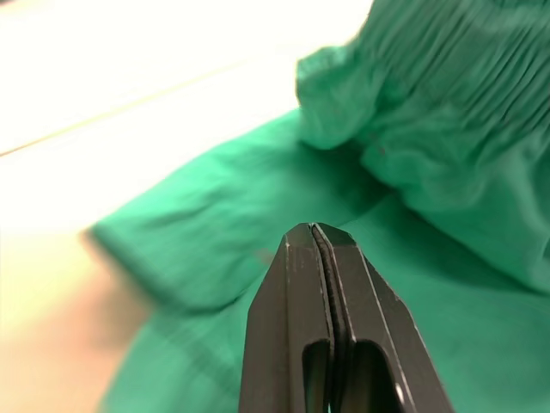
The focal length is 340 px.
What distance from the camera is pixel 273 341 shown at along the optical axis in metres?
0.06

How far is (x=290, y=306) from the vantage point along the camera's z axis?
6.1 cm

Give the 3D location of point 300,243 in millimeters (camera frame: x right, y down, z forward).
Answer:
(6, 8, 76)

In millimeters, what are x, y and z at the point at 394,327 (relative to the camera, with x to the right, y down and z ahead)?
(21, 21, 60)

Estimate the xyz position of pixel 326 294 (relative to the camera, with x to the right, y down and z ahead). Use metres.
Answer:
(0.010, 0.017, 0.064)

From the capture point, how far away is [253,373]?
5.4cm

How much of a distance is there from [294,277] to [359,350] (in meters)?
0.02

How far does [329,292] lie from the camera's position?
6.6cm

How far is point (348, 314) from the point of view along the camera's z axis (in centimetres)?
6.0

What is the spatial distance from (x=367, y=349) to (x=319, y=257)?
21mm

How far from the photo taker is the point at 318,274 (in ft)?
0.22

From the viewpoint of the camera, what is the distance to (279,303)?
63 mm

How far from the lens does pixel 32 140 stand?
0.674ft

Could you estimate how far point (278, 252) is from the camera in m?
0.08
